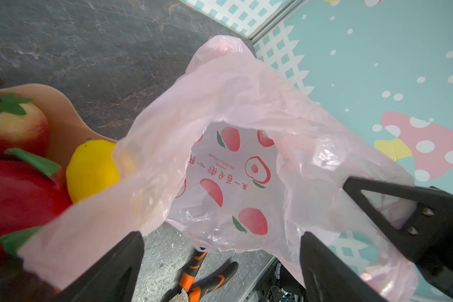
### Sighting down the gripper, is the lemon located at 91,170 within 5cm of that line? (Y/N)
N

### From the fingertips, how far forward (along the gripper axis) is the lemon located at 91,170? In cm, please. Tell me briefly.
It's 7.1cm.

